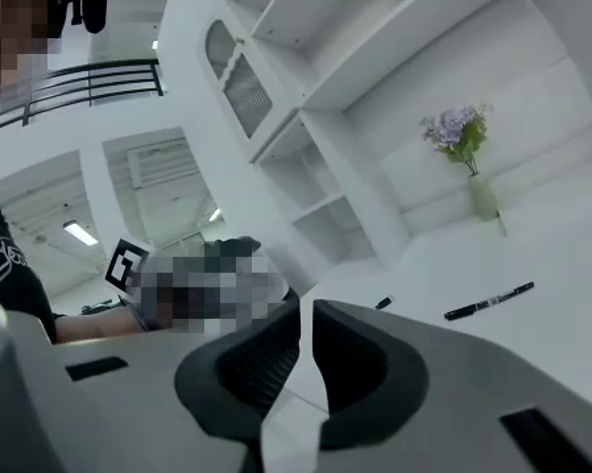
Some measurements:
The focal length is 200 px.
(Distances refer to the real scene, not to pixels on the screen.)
Calculate the distance from point 430,96 to point 302,366. Answer in a sentence.
Answer:
The real-world distance between point 430,96 and point 302,366 is approximately 30.2 inches.
Please tell me the depth of point 430,96 as seen from the camera. Answer in a sentence.
Answer:
Point 430,96 sits 16.7 inches from the camera.
Give the depth of point 367,269 relative to the camera. Answer in a sentence.
Answer:
Point 367,269 has a depth from the camera of 24.6 inches.
